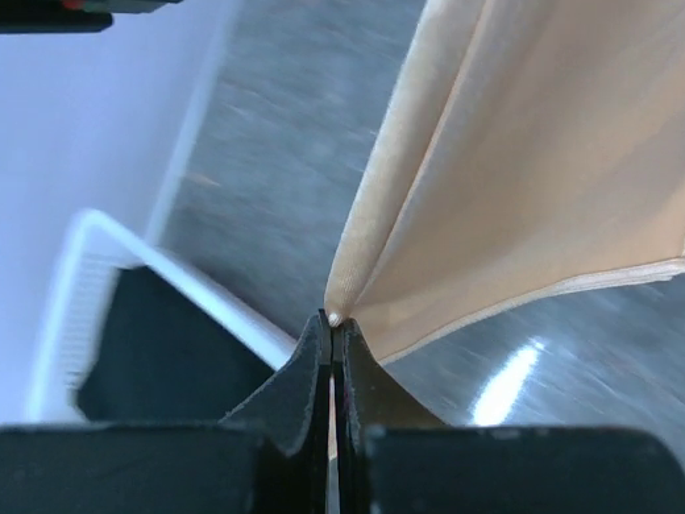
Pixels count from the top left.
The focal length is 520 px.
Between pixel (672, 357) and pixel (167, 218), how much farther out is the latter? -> 30.6 centimetres
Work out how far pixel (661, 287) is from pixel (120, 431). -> 32.0 centimetres
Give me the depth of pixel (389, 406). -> 8.5 centimetres
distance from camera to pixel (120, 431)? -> 3.4 centimetres
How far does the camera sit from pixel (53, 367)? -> 54.3 centimetres
